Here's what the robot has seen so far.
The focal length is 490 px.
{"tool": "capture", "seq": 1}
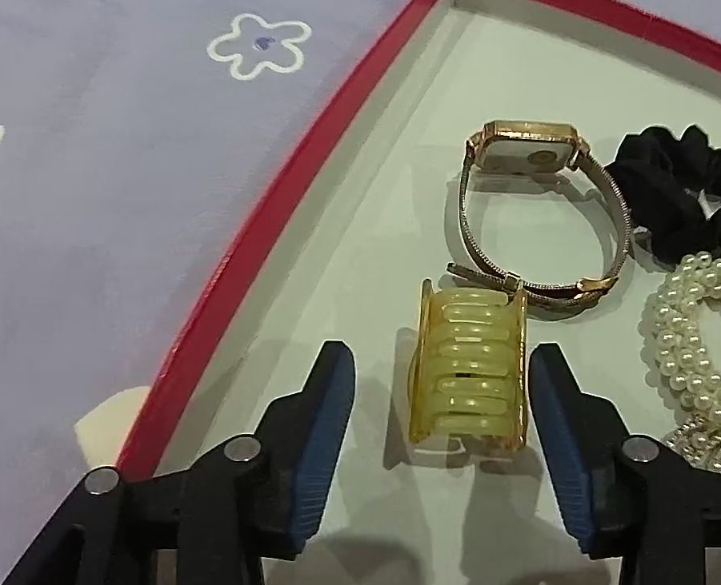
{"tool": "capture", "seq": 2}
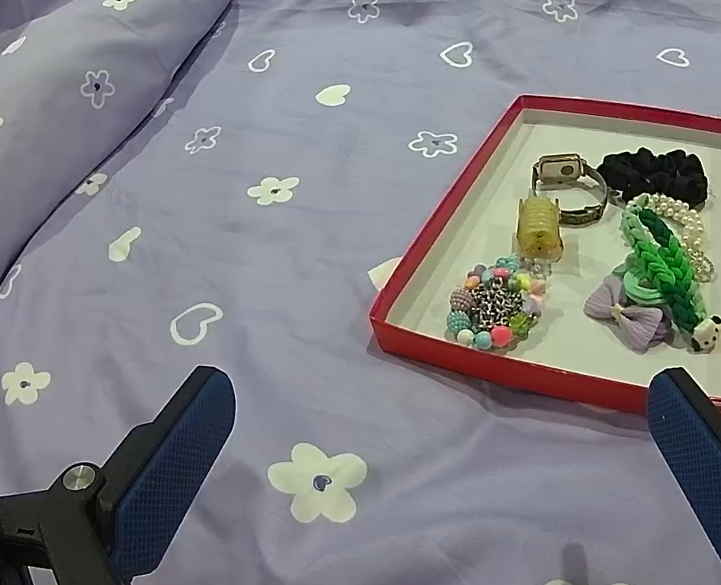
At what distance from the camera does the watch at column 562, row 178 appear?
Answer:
around 35.0 centimeters
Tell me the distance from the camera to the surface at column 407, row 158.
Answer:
around 40.3 centimeters
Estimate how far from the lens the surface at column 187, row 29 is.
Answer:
around 56.5 centimeters
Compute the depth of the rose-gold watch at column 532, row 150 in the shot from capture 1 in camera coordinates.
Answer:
around 14.9 centimeters
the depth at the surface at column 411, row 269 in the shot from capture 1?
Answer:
around 15.1 centimeters
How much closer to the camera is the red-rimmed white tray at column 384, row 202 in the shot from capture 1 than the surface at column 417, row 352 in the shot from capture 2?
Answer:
10.3 centimeters
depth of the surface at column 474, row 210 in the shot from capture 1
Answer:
around 15.9 centimeters
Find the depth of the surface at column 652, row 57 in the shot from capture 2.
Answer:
around 41.0 centimeters
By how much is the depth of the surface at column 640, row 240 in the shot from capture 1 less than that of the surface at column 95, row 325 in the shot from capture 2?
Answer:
18.0 centimeters
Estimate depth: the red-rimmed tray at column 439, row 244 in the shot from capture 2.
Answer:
around 32.5 centimeters
